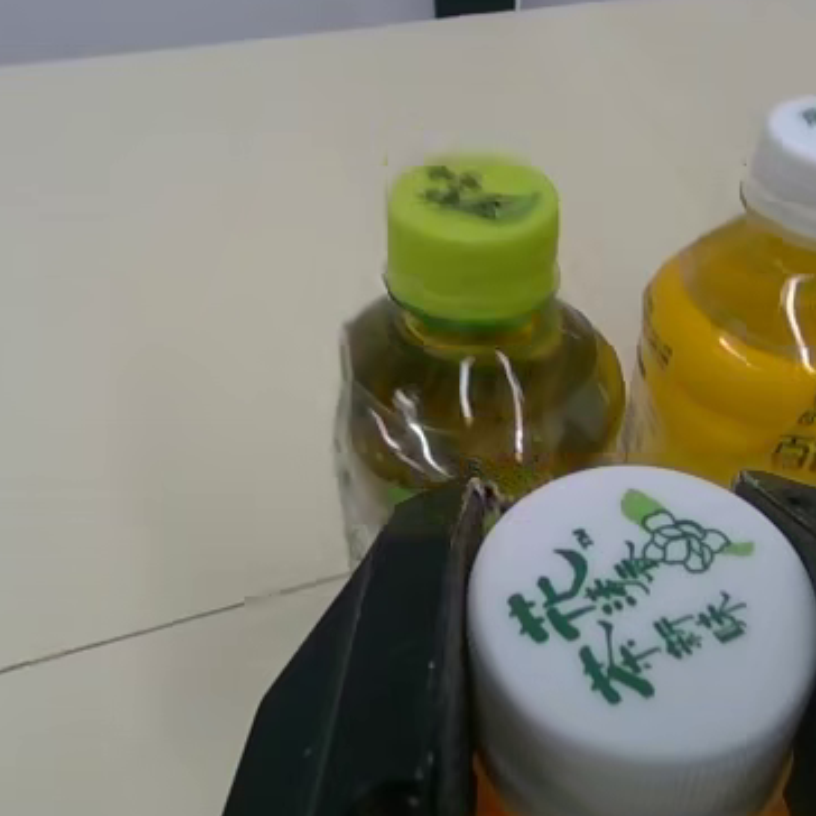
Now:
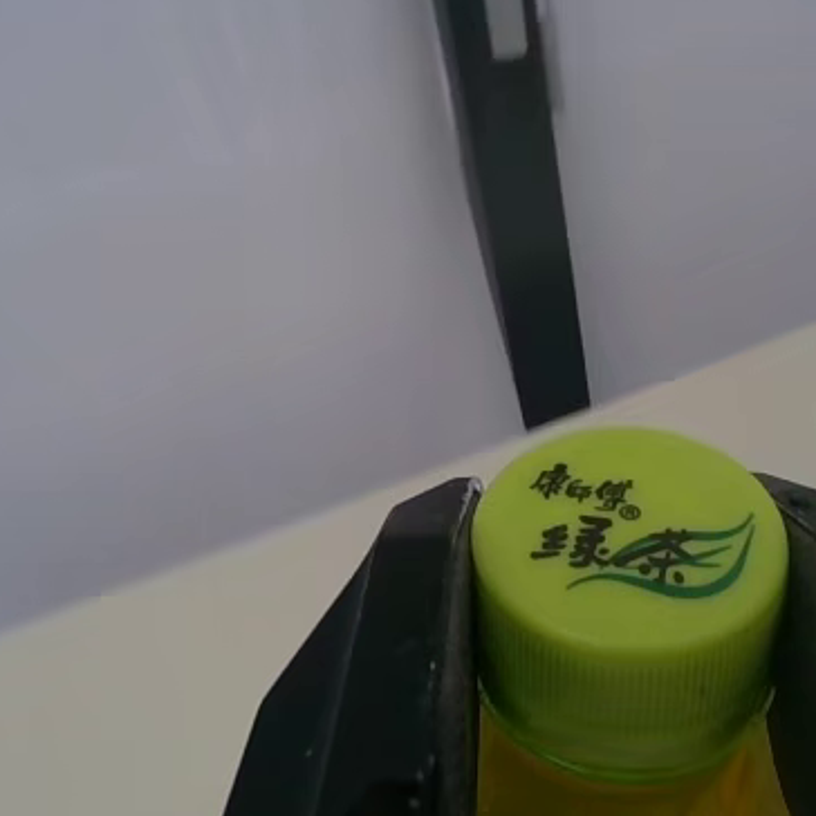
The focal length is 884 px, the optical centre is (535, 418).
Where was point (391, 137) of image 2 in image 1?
out of view
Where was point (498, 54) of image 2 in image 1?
out of view
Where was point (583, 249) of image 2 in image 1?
out of view
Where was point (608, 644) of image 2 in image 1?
moved
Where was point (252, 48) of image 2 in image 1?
out of view
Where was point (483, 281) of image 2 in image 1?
out of view
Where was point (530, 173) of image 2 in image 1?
out of view
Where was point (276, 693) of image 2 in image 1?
on the gripper
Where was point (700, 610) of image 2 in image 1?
moved
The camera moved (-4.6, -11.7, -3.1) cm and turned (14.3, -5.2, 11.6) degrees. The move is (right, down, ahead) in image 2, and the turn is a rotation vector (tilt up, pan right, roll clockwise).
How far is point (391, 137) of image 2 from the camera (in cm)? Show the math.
In image 1: out of view, so can't triangulate
Depth by eye ≈ 63.1 cm
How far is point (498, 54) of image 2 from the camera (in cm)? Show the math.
In image 1: out of view, so can't triangulate
Depth by eye ≈ 61.2 cm
